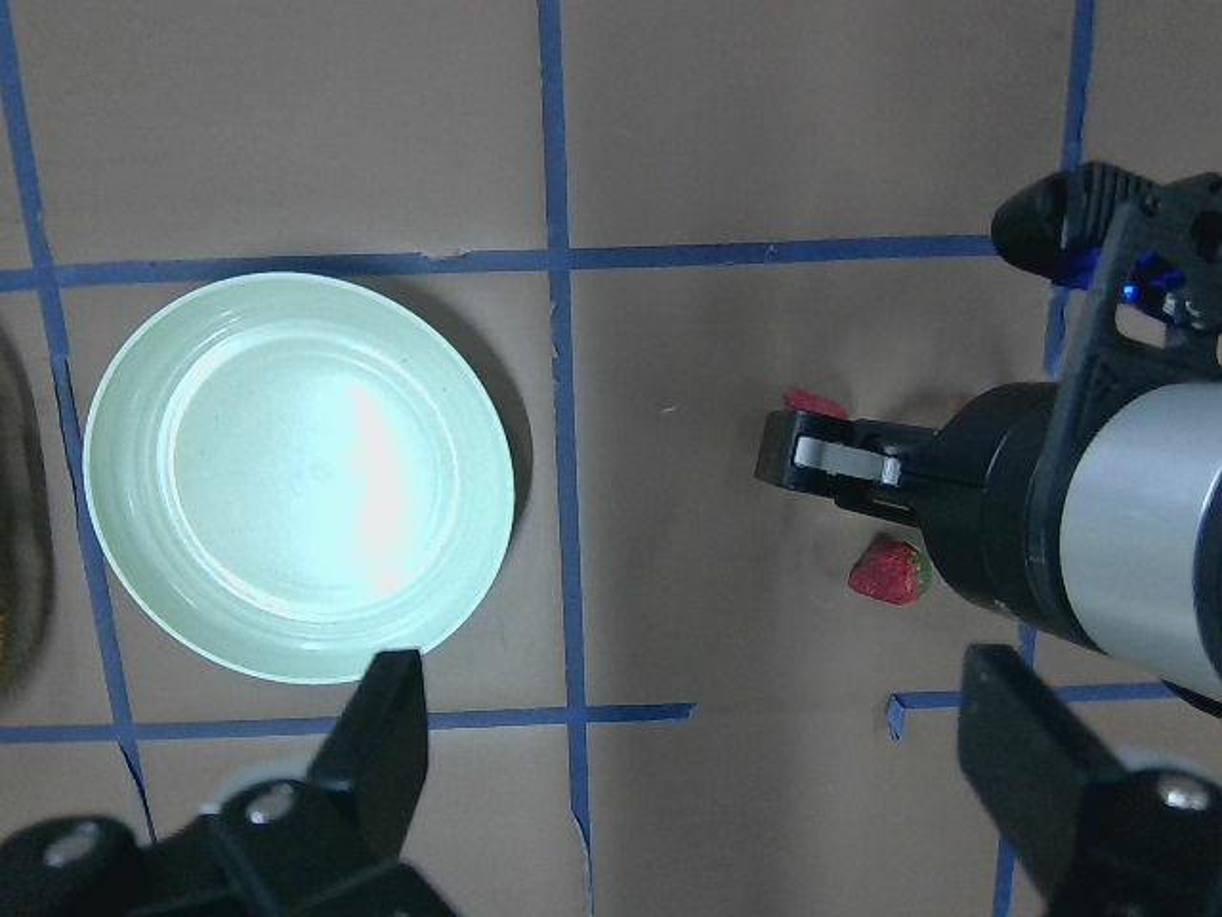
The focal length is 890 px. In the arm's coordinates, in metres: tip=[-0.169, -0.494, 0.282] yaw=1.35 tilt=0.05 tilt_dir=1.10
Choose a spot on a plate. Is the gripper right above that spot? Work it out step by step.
Plate: pixel (298, 469)
Spot straight below the gripper: (637, 408)
Offset right in the image ≈ -0.166 m
Offset up in the image ≈ -0.027 m
Image right, in the arm's axes = (cos(yaw), sin(yaw)) = (cos(1.35), sin(1.35)) = (0.219, 0.976)
Image up, in the arm's axes = (-sin(yaw), cos(yaw)) = (-0.976, 0.219)
Move = offset right × image right + offset up × image up = -0.166 × (0.219, 0.976) + (-0.027) × (-0.976, 0.219) = (-0.010, -0.168) m
Goal = tip + move = (-0.169, -0.494) + (-0.010, -0.168) = (-0.179, -0.662) m
Length of the move = √((-0.010)² + (-0.168)²) = 0.168 m
Lined up (within 0.02 m)? 0.168 ≥ 0.02, so no
